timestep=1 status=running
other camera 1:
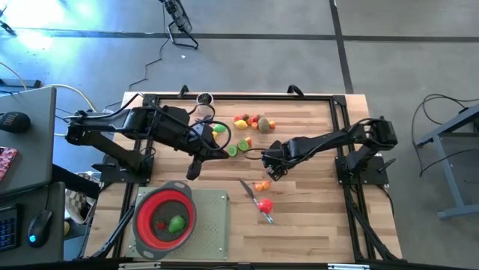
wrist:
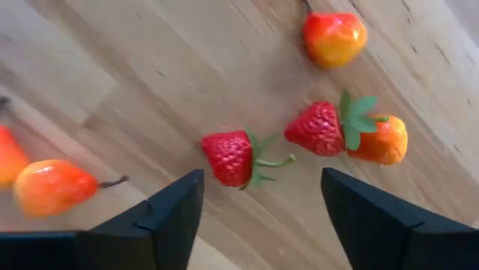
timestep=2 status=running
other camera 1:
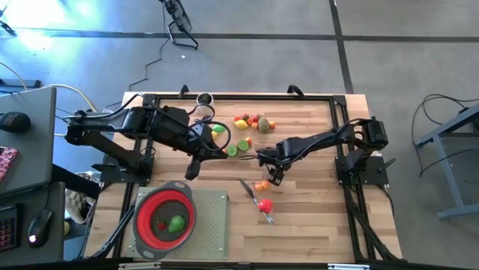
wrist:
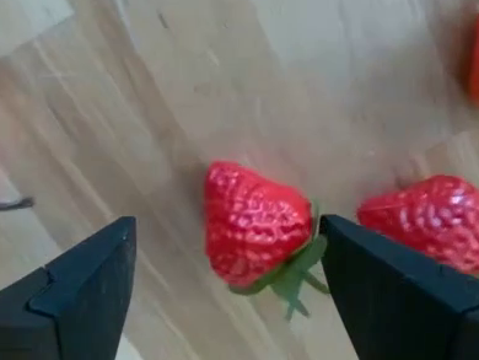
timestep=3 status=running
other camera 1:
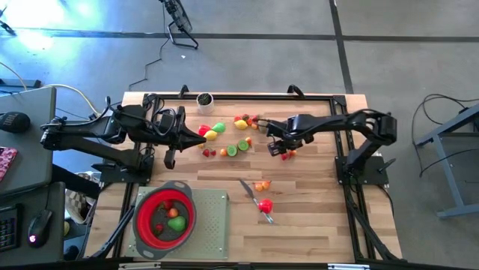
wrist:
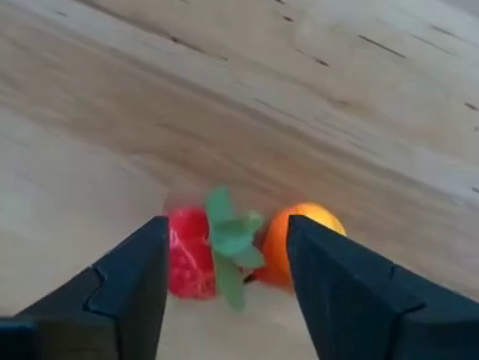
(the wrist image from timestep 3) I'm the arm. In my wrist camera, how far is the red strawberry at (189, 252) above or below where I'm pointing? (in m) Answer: 0.019 metres down
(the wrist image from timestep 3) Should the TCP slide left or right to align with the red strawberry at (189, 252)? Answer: Left
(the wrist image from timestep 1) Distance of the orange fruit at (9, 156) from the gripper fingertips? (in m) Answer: 0.135 metres
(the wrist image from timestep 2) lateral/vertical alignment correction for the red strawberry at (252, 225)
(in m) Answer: 0.004 metres to the right and 0.004 metres up
